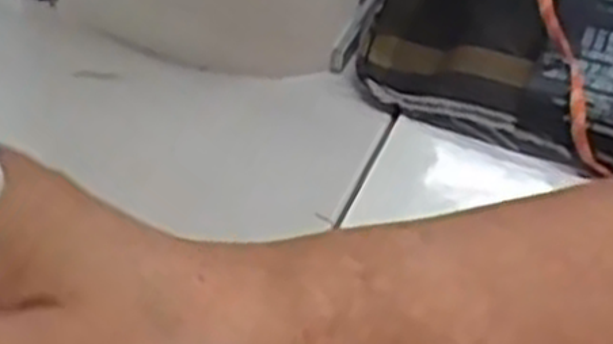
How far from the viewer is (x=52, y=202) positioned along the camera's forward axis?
0.719ft

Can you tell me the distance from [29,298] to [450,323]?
0.317 feet

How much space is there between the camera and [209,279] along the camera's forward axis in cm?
23.2

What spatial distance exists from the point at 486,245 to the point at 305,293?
0.051 m

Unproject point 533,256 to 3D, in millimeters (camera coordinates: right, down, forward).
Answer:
(57, 21, 265)

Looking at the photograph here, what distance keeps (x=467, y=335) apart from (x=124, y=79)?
0.184 m

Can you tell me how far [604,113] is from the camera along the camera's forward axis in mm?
367

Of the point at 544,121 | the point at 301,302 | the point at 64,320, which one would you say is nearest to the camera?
the point at 64,320

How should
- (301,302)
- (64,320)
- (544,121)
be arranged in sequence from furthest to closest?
(544,121), (301,302), (64,320)

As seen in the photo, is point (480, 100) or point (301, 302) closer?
point (301, 302)

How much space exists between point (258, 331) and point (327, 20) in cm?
17.1

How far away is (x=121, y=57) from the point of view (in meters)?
0.388

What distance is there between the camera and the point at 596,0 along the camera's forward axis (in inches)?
15.94

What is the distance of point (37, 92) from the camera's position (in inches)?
14.77

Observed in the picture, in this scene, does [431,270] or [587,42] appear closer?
[431,270]

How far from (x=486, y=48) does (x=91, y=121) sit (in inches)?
5.79

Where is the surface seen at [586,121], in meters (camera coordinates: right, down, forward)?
(0.097, -0.018, 0.365)

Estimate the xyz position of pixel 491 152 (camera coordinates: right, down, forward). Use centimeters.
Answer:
(6.5, -0.7, 37.4)

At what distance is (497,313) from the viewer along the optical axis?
0.254m

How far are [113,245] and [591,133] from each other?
20.3 cm

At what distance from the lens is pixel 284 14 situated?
14.51 inches

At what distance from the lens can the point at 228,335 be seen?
0.229m

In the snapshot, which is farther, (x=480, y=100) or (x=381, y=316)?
(x=480, y=100)
